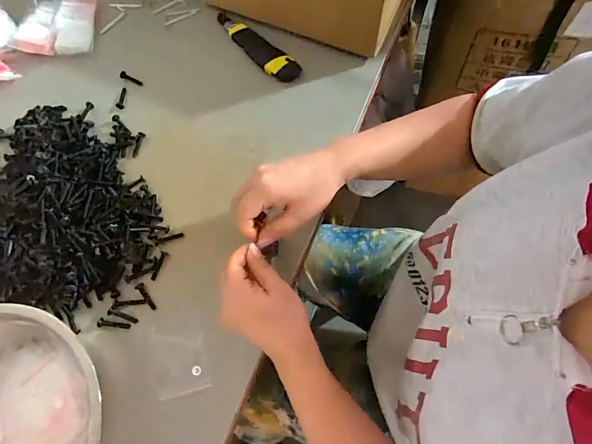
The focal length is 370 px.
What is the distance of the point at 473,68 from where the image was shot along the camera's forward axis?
71.9cm

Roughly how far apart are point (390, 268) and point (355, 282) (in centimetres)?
5.9

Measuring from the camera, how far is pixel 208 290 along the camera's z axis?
448mm

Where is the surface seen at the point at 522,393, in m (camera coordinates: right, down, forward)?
(0.145, 0.110, 0.234)

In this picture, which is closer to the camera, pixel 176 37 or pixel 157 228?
pixel 157 228

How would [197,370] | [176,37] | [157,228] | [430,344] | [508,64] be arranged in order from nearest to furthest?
[430,344] < [197,370] < [157,228] < [176,37] < [508,64]

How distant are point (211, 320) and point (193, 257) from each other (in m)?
0.083

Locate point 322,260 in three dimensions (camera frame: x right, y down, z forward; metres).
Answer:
(0.044, 0.064, 0.609)

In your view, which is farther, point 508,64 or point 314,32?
point 508,64

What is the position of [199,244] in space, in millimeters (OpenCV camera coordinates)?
(-124, 29, 467)

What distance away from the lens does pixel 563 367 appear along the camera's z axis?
21.4cm

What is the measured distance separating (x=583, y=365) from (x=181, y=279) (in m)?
0.392

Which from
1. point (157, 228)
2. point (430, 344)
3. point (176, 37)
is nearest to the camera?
point (430, 344)

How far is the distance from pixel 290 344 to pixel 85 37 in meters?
0.604

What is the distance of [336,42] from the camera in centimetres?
53.9

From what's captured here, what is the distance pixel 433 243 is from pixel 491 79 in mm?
490

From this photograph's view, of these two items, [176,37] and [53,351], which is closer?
[53,351]

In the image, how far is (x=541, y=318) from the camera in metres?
0.244

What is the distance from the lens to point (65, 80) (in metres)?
0.588

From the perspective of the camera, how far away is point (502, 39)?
63.7 centimetres

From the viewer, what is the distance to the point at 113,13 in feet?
2.070

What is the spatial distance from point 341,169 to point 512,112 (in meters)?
0.165

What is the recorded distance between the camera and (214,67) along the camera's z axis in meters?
0.576
